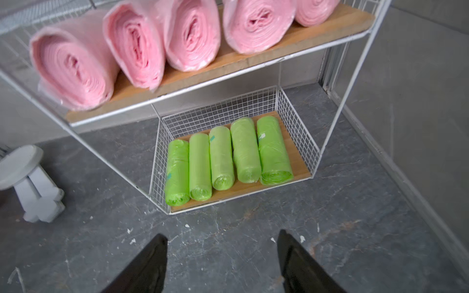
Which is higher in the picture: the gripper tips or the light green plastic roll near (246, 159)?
the light green plastic roll near (246, 159)
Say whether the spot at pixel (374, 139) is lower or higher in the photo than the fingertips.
higher
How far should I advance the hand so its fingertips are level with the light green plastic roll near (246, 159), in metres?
approximately 0.205 metres
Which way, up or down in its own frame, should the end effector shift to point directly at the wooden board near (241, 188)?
down
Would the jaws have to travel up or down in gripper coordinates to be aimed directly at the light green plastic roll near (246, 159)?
down
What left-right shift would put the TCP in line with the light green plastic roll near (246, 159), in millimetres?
37 millimetres right
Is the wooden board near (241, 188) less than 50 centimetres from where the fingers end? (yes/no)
yes
